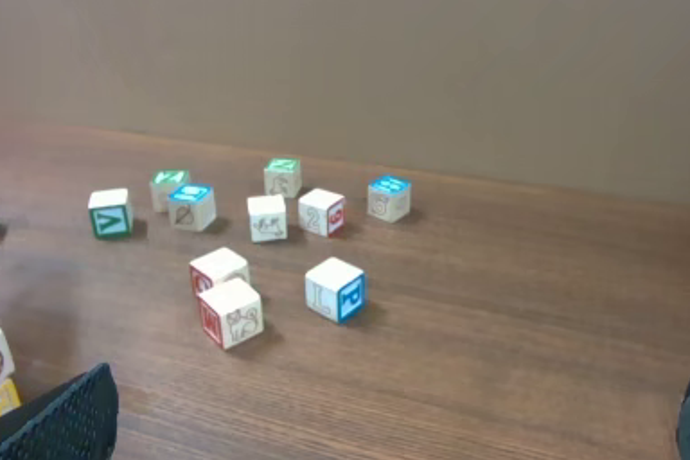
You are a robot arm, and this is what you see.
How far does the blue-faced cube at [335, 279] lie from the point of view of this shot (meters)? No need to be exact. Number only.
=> 0.40
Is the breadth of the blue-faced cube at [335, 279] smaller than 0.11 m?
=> yep
